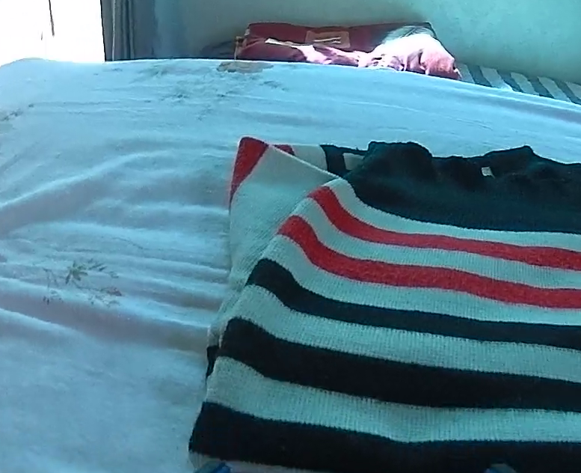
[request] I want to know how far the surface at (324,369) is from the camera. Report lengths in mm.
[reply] 214 mm
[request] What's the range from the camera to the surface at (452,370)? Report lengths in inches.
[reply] 8.3 in
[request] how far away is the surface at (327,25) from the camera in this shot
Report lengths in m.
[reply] 1.864 m
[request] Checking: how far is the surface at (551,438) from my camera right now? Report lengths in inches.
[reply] 7.3 in
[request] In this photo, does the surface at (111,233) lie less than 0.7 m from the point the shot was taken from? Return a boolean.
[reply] true
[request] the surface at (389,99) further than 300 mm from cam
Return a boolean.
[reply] true
